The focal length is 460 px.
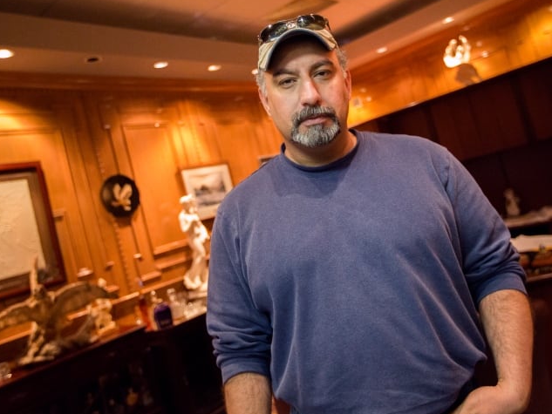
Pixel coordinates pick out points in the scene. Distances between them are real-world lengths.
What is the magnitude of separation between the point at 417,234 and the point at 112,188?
3.22 meters

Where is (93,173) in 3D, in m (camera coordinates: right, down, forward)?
(-1.47, -0.27, 3.70)

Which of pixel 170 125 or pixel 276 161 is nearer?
pixel 276 161

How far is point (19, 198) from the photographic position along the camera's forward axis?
3.17 m

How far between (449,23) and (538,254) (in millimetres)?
3218

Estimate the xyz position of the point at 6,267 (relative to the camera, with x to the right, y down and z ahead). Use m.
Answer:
(-1.77, 0.39, 3.01)

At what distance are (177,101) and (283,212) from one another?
12.3ft

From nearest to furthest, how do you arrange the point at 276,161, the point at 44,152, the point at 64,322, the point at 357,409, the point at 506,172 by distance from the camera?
the point at 357,409 < the point at 276,161 < the point at 64,322 < the point at 44,152 < the point at 506,172

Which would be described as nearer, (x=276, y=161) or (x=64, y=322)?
(x=276, y=161)

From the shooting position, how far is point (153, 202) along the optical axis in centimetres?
409

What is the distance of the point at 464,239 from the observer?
1.10m

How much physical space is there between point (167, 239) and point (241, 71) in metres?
1.87

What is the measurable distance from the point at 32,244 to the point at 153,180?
1.23 metres

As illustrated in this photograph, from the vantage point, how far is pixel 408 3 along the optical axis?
15.9 ft

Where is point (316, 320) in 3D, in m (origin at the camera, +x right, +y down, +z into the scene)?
(0.09, 0.24, 1.00)

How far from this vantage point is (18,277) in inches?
121

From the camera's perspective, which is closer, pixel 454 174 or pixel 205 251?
pixel 454 174

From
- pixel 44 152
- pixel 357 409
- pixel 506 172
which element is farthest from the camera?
pixel 506 172

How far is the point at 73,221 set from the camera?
3.48 meters

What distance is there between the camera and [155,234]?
4.03 meters

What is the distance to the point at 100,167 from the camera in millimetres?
3757

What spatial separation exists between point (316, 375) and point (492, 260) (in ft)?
1.60

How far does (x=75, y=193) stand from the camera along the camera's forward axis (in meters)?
3.54
